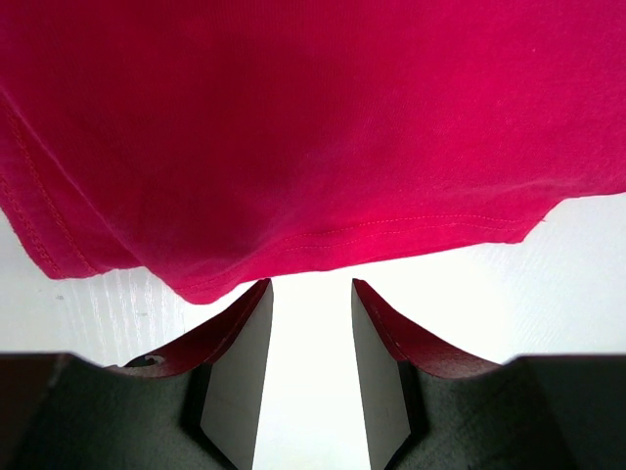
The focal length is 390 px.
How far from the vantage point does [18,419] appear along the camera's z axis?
30mm

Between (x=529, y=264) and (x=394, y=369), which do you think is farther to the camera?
(x=529, y=264)

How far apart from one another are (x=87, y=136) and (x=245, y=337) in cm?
6.8

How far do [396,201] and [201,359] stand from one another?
0.09 m

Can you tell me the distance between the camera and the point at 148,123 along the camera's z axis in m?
0.10

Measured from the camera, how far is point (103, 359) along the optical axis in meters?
0.19

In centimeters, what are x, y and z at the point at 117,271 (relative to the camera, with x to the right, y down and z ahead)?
(-8.3, 1.3, 16.0)

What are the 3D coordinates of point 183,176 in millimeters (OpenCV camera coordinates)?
(-39, -19, 113)

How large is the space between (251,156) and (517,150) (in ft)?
0.26

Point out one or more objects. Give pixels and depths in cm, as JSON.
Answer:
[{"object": "hem", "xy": [323, 239], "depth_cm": 15.8}]

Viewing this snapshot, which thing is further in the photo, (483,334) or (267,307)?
(483,334)

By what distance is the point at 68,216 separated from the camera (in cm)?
11.7

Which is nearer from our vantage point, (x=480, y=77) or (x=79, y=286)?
(x=480, y=77)

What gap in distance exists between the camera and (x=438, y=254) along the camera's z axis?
189mm

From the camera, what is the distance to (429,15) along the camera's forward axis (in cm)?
8.5

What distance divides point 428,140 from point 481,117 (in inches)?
0.62

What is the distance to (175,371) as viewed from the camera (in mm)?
63

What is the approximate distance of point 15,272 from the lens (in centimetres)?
15.2
